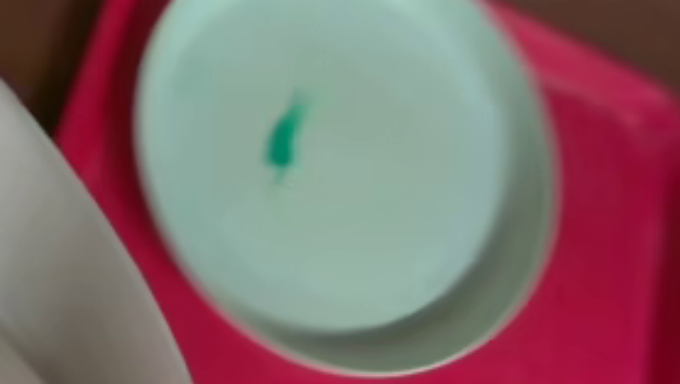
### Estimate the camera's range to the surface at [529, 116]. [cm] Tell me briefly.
The surface at [529, 116] is at a depth of 38.6 centimetres.

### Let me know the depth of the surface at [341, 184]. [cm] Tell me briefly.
The surface at [341, 184] sits 34.2 centimetres from the camera.

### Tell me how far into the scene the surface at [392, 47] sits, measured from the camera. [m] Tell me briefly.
Looking through the camera, the surface at [392, 47] is about 0.371 metres away.

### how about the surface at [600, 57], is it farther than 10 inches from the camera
yes

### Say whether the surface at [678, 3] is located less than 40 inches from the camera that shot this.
yes

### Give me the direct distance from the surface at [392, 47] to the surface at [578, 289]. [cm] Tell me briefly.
Going straight from the surface at [392, 47] to the surface at [578, 289] covers 14.1 centimetres.

